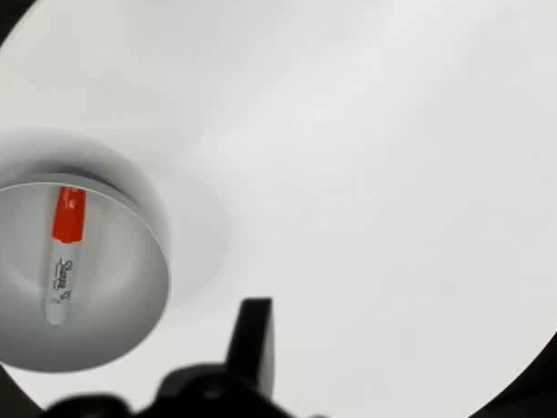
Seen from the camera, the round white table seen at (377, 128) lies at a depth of 57.4 cm.
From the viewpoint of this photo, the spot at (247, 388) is 11.6 cm away.
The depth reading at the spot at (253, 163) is 57.4 cm.
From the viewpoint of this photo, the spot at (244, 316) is 14.6 cm away.
